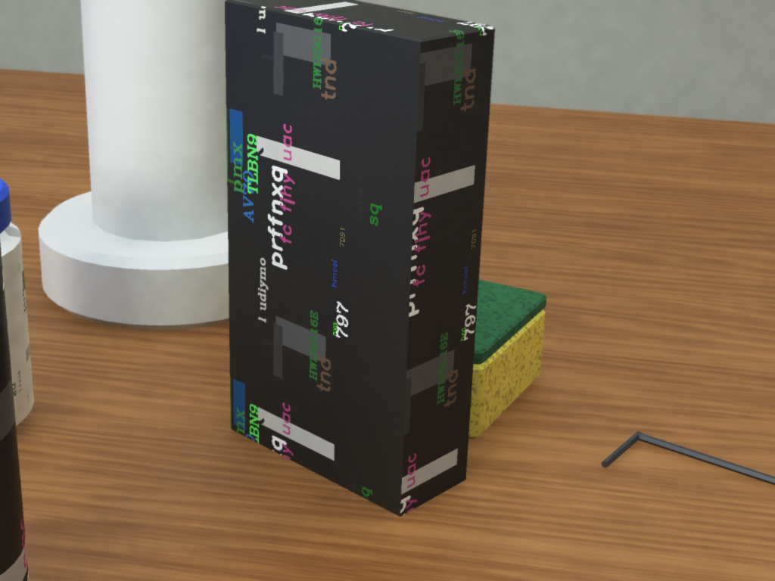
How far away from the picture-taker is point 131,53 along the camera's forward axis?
56.0 centimetres

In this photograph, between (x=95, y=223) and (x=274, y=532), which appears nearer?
(x=274, y=532)

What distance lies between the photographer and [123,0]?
21.74 inches

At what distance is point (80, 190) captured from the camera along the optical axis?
77.2cm

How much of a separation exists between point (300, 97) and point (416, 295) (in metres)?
0.076

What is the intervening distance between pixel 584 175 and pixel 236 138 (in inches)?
16.83

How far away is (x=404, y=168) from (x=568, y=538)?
139 mm

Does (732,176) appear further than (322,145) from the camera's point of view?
Yes

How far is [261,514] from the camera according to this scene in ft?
1.452

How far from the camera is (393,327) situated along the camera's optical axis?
42.1 centimetres

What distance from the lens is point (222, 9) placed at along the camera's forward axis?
0.568 m

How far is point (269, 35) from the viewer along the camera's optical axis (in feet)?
1.397

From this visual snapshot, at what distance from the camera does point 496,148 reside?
89.0cm

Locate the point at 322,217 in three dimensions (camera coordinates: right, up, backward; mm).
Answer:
(-22, 25, -431)

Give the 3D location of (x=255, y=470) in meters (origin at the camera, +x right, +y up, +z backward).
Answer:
(-0.048, -0.066, -0.470)

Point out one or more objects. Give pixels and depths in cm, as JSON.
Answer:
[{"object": "box", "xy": [356, 238], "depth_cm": 42.2}]

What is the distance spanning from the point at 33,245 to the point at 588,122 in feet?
1.490
